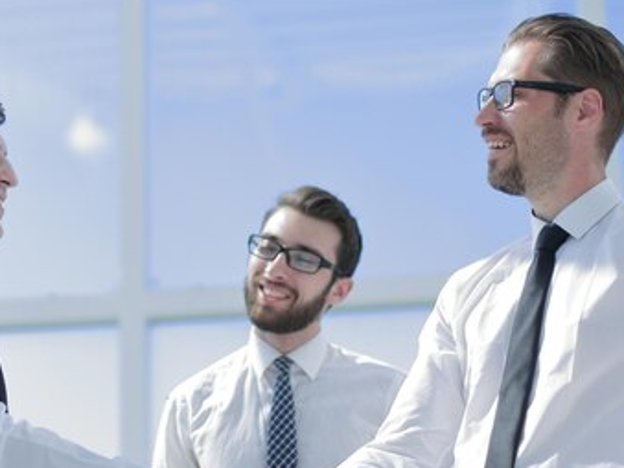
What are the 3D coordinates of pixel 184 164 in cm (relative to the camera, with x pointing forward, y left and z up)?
(541, 49, 26)

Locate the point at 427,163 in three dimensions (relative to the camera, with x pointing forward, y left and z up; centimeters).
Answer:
(538, -44, 27)

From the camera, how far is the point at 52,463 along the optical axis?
2426mm

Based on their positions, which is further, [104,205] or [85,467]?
[104,205]

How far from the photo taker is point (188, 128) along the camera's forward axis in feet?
17.9

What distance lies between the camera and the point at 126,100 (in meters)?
5.42

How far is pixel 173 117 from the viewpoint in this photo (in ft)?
18.0

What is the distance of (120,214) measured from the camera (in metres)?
5.30

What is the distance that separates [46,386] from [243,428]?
6.06 ft

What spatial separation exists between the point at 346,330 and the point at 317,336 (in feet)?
4.79

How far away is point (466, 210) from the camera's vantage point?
5.29 m

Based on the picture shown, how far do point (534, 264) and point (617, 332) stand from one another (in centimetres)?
24

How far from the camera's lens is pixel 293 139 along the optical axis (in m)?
5.43

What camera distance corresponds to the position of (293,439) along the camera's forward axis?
11.2 ft

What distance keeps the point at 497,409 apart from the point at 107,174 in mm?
3146

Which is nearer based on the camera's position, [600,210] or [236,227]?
[600,210]

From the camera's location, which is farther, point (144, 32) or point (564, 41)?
point (144, 32)

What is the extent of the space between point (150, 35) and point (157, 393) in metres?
1.43

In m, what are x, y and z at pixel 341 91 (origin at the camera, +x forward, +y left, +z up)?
(5.48, -0.11, 0.55)

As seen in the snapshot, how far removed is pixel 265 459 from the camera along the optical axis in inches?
134

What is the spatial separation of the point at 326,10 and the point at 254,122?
0.52m
